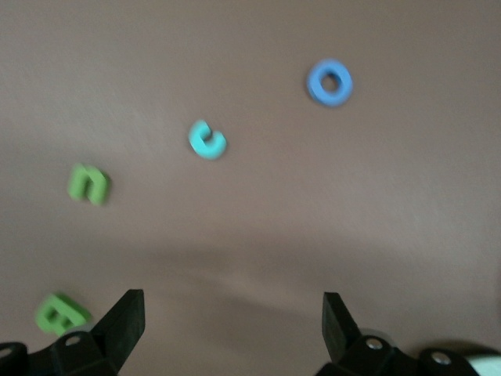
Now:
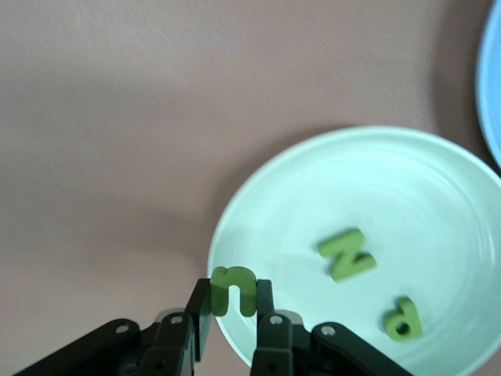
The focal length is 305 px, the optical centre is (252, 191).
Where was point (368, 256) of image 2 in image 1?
out of view
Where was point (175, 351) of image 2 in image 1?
on the gripper
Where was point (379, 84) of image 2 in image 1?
[466, 299]
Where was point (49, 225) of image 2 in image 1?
out of view
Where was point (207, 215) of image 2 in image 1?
out of view
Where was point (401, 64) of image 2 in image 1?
[480, 286]
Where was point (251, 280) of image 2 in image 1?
moved
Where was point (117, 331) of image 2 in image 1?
on the gripper
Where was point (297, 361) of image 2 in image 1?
on the gripper
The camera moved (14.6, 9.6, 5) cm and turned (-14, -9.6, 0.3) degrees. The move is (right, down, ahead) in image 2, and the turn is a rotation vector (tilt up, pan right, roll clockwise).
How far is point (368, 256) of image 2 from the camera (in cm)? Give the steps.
Same point in image 1: out of view, so can't triangulate
Depth ≈ 20.9 cm
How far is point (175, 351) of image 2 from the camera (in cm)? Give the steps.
Same point in image 1: it moves with the camera, so can't triangulate
Depth ≈ 9.2 cm
